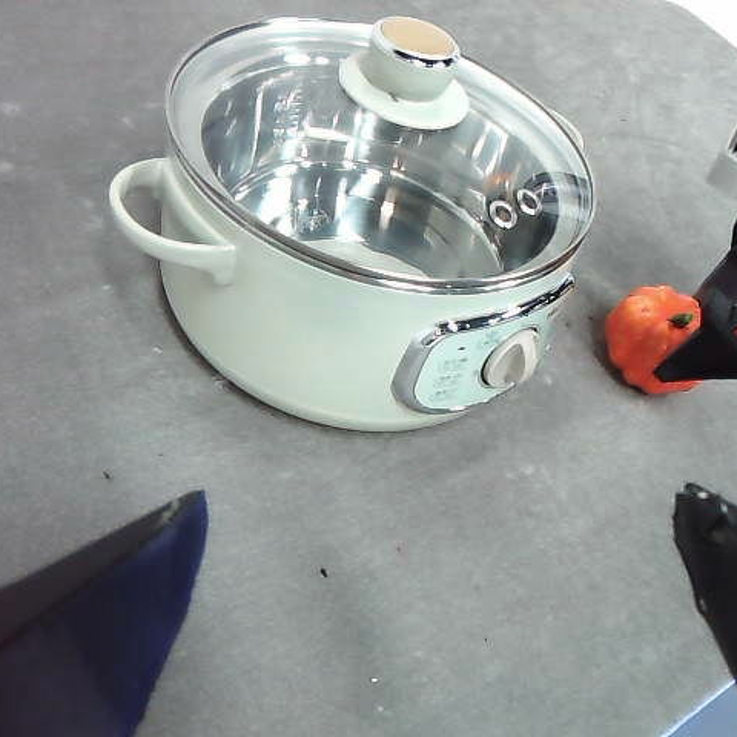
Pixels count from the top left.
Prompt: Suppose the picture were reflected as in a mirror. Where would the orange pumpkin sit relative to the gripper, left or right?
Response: Left

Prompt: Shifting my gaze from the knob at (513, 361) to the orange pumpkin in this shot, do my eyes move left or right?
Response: Right

